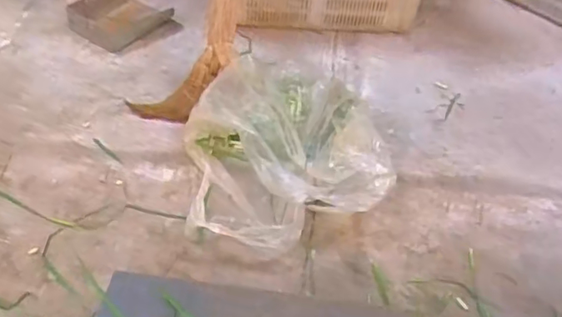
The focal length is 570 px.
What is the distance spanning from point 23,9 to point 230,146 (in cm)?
81.1

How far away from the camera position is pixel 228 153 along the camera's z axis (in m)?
1.245

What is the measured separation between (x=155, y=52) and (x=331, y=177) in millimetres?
680

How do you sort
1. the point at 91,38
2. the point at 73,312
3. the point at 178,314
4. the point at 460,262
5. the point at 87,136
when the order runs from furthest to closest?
the point at 91,38 > the point at 87,136 > the point at 460,262 > the point at 73,312 > the point at 178,314

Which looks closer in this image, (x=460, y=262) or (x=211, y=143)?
(x=460, y=262)

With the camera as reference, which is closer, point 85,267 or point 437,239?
point 85,267

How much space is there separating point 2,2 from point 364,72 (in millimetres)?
1037

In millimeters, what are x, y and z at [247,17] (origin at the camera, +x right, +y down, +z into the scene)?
(-95, -398, 1599)

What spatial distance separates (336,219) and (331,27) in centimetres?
68.3

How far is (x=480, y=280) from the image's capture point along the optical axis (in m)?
1.084

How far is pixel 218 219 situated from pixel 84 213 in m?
0.264

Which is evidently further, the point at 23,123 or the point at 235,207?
the point at 23,123

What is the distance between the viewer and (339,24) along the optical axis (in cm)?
162.5

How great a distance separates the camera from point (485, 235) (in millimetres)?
1174

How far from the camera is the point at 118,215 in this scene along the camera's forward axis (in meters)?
1.128

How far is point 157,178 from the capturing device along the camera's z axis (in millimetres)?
1207

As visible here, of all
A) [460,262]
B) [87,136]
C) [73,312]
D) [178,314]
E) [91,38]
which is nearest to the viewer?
[178,314]

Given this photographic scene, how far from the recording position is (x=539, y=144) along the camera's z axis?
140.5 cm

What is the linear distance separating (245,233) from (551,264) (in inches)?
24.02

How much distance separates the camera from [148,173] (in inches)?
47.64

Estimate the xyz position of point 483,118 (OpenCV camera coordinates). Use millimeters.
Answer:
(511, -102, 1435)

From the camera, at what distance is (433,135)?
4.468 feet

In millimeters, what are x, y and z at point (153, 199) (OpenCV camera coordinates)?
(-262, 85, 1169)
